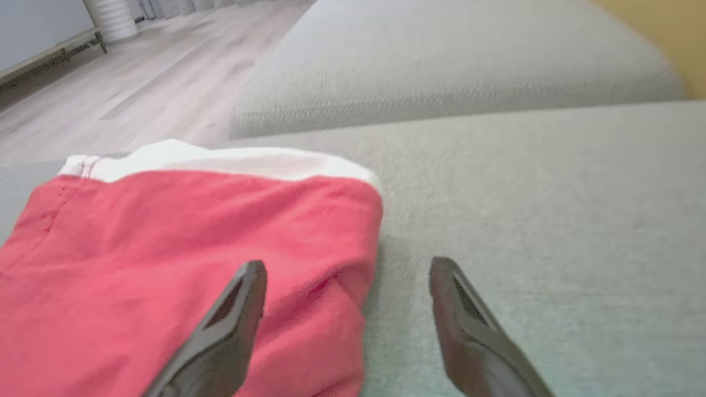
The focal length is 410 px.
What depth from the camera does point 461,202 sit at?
217 millimetres

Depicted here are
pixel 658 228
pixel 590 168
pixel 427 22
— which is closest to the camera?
pixel 658 228

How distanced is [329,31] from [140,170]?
1.730 ft

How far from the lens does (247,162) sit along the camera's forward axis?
18.2 centimetres

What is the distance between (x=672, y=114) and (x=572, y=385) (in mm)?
260

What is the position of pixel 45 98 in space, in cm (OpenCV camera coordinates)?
(-157.0, -51.1, 206.0)

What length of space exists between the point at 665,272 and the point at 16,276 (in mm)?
259

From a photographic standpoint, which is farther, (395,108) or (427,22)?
(427,22)

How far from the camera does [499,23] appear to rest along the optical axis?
56.4 centimetres

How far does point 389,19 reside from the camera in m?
0.632

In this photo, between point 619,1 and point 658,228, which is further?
point 619,1

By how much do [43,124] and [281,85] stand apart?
1694 millimetres

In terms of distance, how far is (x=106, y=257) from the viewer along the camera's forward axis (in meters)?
0.167

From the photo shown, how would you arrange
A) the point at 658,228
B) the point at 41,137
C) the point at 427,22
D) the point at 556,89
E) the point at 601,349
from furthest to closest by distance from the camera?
the point at 41,137
the point at 427,22
the point at 556,89
the point at 658,228
the point at 601,349

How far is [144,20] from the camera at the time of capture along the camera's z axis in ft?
11.658

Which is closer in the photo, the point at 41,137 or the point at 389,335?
the point at 389,335

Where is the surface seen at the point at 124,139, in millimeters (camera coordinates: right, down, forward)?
(-799, -207, 1421)

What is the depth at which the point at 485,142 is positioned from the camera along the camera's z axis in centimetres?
28.1

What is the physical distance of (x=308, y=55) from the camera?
0.584 meters

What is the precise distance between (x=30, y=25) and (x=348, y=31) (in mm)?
2344

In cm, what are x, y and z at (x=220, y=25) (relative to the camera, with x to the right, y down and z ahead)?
(-89.5, -116.1, 284.4)

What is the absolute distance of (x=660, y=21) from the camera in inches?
21.65

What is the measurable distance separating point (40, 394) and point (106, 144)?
4.978 feet
